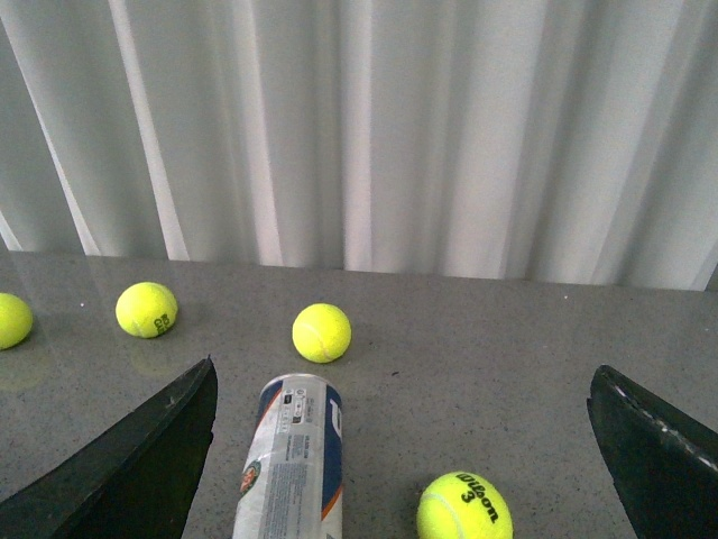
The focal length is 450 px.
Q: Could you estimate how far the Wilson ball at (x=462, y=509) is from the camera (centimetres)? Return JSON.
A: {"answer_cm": 30.2}
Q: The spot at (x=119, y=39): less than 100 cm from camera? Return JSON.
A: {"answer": true}
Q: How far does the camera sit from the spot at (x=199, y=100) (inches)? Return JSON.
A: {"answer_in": 24.3}
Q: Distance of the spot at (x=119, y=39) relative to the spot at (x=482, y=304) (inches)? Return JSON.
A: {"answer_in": 23.1}
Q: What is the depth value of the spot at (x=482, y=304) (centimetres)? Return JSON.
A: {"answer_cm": 64.0}
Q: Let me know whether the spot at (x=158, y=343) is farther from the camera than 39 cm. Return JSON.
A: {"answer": true}
